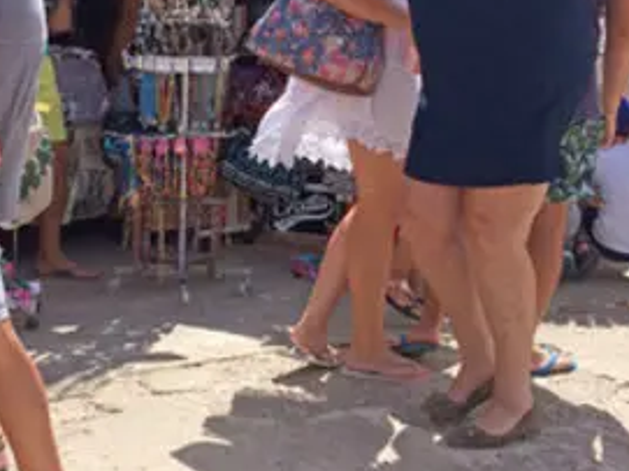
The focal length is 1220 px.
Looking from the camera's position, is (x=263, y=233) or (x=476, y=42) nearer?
(x=476, y=42)

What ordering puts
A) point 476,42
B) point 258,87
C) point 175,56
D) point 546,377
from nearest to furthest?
1. point 476,42
2. point 546,377
3. point 175,56
4. point 258,87

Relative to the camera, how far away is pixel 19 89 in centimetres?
279

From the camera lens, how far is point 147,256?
18.8 ft

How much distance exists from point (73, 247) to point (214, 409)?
3.11 metres

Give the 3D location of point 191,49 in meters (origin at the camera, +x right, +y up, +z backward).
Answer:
(-0.55, 0.83, -5.42)

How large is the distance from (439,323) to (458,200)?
1174 millimetres

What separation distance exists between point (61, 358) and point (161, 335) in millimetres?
523

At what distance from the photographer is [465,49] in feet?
10.6

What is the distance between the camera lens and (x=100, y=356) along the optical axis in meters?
4.44

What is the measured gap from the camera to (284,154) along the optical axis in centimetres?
425

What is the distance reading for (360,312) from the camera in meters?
4.08

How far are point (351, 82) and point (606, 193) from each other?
8.19ft

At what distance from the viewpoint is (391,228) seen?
397cm

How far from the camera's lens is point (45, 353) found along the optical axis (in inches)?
175

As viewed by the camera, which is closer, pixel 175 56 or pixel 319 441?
pixel 319 441

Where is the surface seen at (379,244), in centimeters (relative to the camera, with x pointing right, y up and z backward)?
(21, -3, -396)

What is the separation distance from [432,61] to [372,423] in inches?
43.1

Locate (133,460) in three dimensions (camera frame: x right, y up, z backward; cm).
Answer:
(-49, -60, -331)

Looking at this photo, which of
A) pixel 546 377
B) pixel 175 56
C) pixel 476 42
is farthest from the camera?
pixel 175 56

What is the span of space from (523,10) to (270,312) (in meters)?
2.38

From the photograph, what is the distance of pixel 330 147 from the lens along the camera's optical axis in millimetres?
4244

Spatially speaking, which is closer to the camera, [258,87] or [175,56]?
[175,56]
